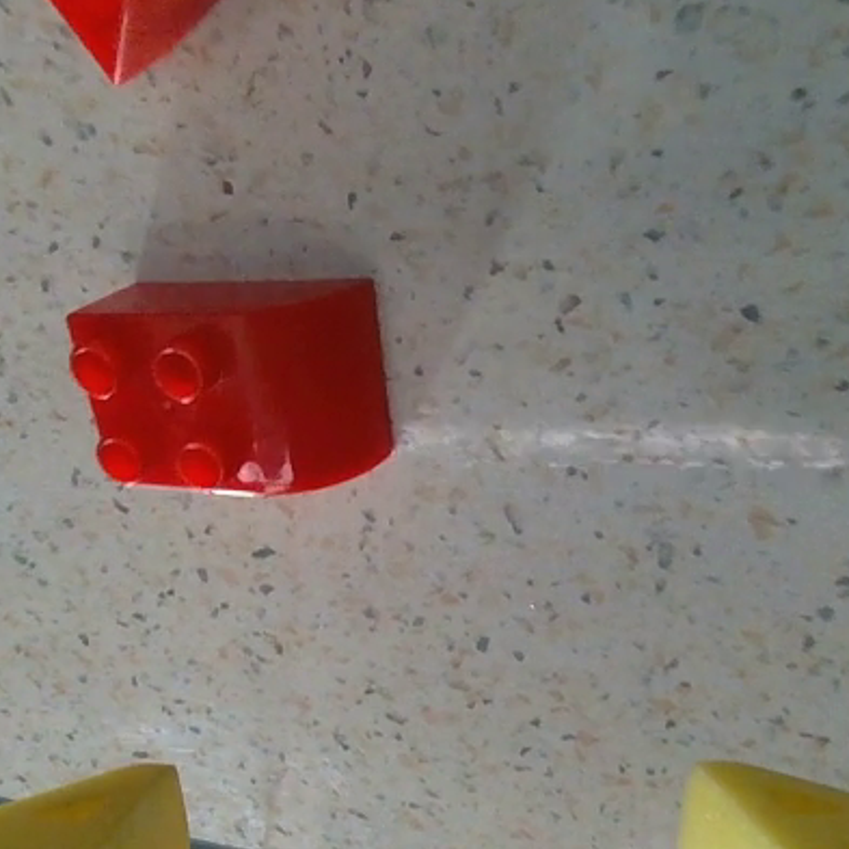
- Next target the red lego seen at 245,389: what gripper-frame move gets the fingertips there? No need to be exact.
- left: 3 cm, up: 3 cm, forward: 6 cm
